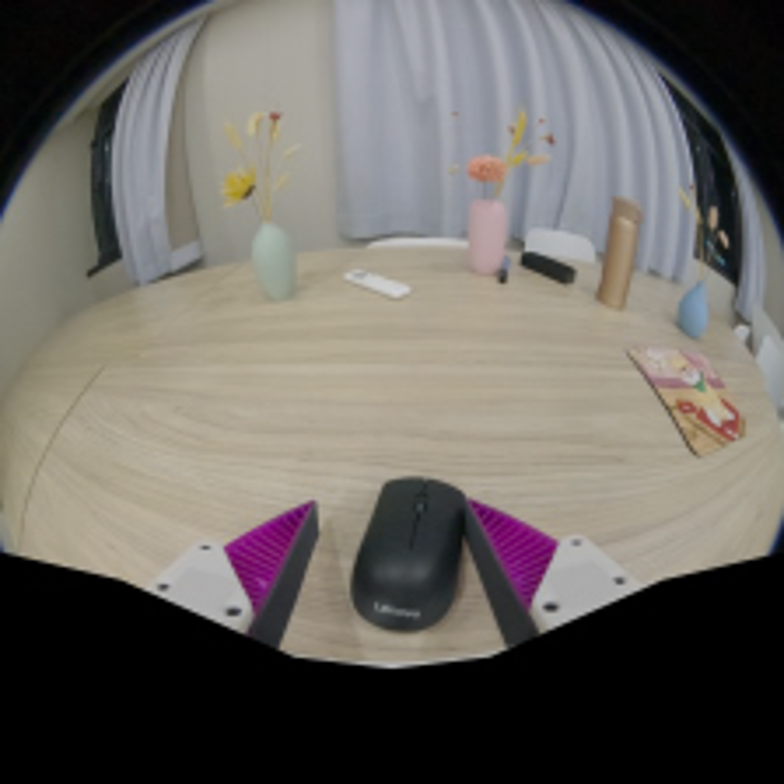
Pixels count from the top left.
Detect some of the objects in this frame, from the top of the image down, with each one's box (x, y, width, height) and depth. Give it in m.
- yellow artificial flower: [220, 168, 36, 38], 0.340 m
- brown bottle: [595, 196, 49, 116], 0.368 m
- pink vase: [469, 200, 39, 73], 0.461 m
- green vase: [252, 224, 46, 77], 0.427 m
- white chair: [525, 228, 70, 34], 0.954 m
- black case: [522, 252, 56, 32], 0.540 m
- white remote control: [343, 270, 67, 28], 0.474 m
- black computer mouse: [350, 480, 116, 150], 0.146 m

